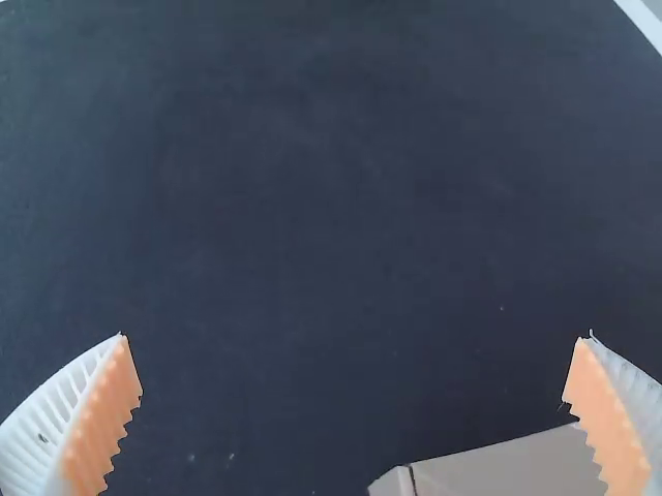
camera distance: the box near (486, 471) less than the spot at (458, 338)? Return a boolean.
True

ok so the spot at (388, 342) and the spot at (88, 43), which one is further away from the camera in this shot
The spot at (88, 43)

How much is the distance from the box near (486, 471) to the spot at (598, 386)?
Roughly 0.177 m

